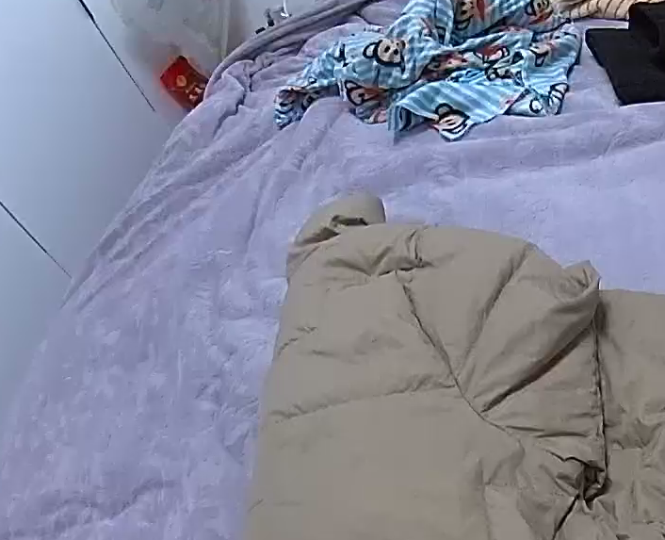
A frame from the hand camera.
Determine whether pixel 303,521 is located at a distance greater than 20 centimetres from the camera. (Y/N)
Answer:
Y
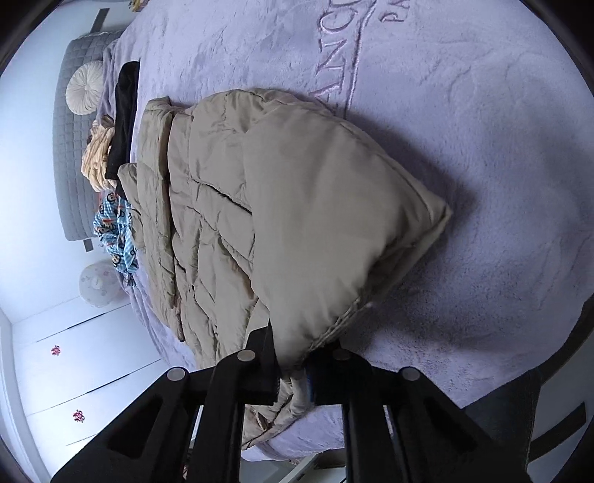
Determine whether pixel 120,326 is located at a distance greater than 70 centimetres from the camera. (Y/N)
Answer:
Y
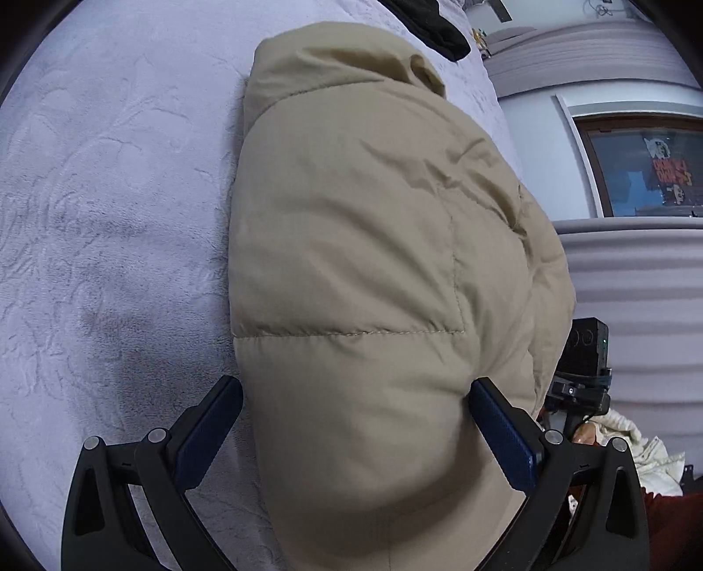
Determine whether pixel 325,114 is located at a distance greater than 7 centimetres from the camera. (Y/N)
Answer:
Y
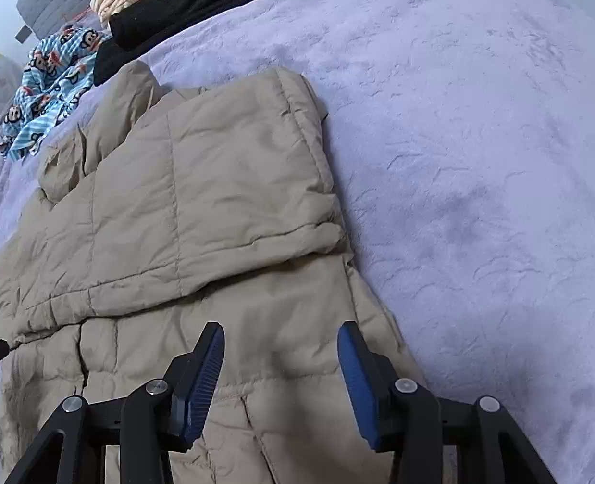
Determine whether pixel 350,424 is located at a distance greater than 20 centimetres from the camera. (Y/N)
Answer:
N
